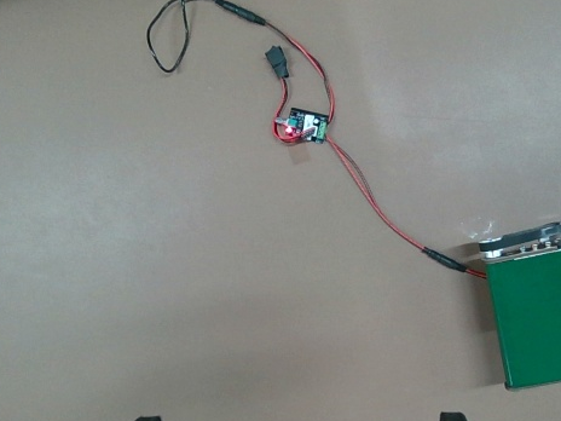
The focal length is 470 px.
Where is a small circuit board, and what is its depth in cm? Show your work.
Position in the image: (301, 121)
Opposite edges: (287, 120), (326, 130)
Apparent size = √((326 − 287)² + (130 − 120)²) = 40 px
Real size ≈ 5.0 cm
Depth = focal length × real size ÷ apparent size = 470 × 5.0 ÷ 40 = 58.8 cm
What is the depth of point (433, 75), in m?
0.577
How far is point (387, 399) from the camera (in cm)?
62.5
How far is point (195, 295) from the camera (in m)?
0.628
